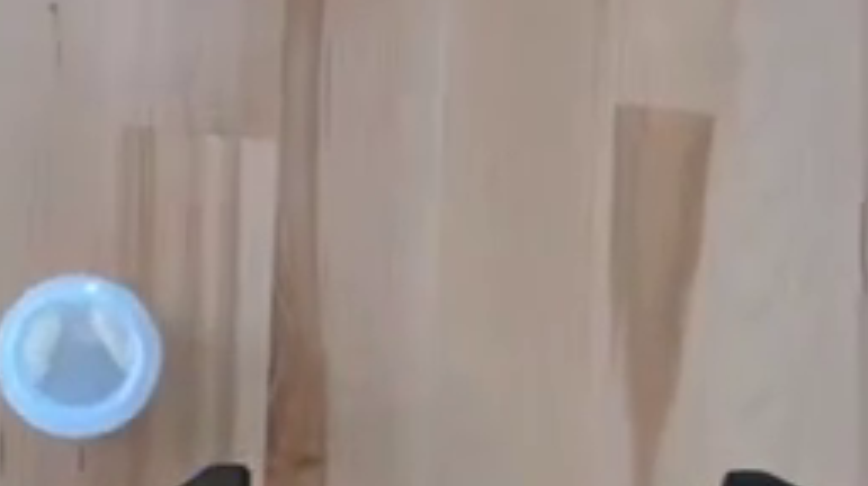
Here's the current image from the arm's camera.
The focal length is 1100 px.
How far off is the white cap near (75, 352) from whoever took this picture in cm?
20.7
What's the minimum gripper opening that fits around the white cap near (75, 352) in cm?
3.1
